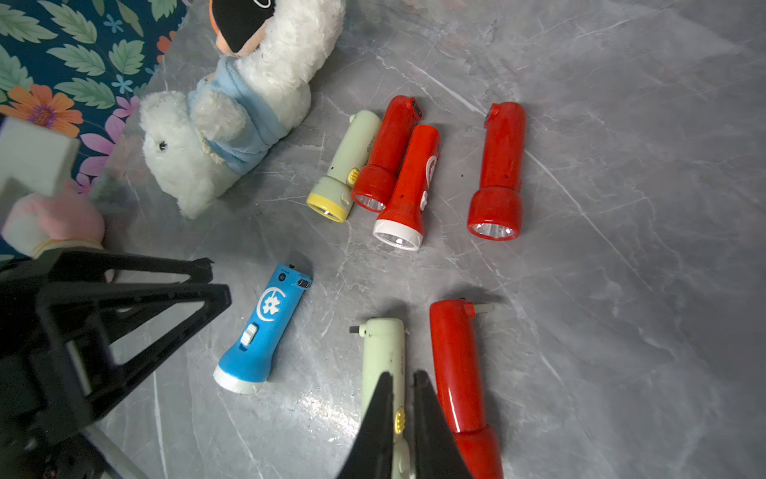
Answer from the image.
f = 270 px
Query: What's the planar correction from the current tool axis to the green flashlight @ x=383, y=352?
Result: left 1.1 cm, then down 9.8 cm
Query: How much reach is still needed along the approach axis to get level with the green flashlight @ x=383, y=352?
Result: 9.9 cm
